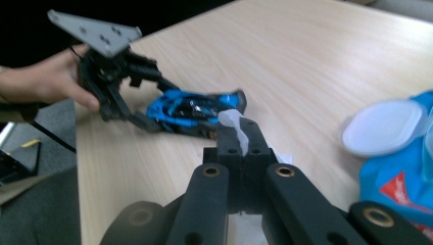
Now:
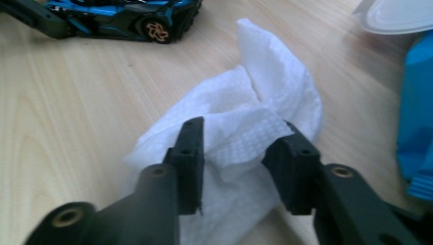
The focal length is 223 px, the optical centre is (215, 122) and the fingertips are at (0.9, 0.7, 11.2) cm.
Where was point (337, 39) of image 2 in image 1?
[328, 144]
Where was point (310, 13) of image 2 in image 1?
[312, 123]
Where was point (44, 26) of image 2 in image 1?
[148, 127]
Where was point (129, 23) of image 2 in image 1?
[198, 130]
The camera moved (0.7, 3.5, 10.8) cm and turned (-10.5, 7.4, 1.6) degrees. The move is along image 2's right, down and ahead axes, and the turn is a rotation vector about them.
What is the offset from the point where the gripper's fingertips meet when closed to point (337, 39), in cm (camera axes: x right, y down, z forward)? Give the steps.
In image 1: (328, 144)
Lens distortion: small
With the camera's turn undone = (328, 144) rotated by (10.5, -7.4, -1.6) degrees = (294, 100)
Shift in y = 100 - 39 = 61 px
Pixels from centre = 100 - 122 = -22 px
Depth = (focal length * move down - pixels from centre * move ahead) / shift = (223 * 3.5 - (-22) * 10.8) / 61 = (780.5 - (-237.6)) / 61 = 1018.1 / 61 = 16.7 cm
Right of the camera = (x - centre x) * depth / focal length = (337 - 215) * 16.7 / 223 = 9.1 cm
Down from the camera = (y - centre y) * depth / focal length = (39 - 122) * 16.7 / 223 = -6.2 cm
Offset = (right, down, depth) - fingertips = (9.1, -6.2, 16.7) - (0.9, 0.7, 11.2) = (8.2, -6.9, 5.5) cm
Would closing now pinch that exact spot? no
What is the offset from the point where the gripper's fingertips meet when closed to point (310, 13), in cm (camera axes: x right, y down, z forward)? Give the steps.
In image 1: (312, 123)
Lens distortion: small
With the camera's turn undone = (312, 123) rotated by (10.5, -7.4, -1.6) degrees = (280, 80)
Shift in y = 80 - 13 = 67 px
Pixels from centre = 80 - 122 = -42 px
Depth = (focal length * move down - pixels from centre * move ahead) / shift = (223 * 3.5 - (-42) * 10.8) / 67 = (780.5 - (-453.6)) / 67 = 1234.1 / 67 = 18.4 cm
Right of the camera = (x - centre x) * depth / focal length = (310 - 215) * 18.4 / 223 = 7.8 cm
Down from the camera = (y - centre y) * depth / focal length = (13 - 122) * 18.4 / 223 = -9.0 cm
Offset = (right, down, depth) - fingertips = (7.8, -9.0, 18.4) - (0.9, 0.7, 11.2) = (6.9, -9.7, 7.2) cm
Would closing now pinch that exact spot? no
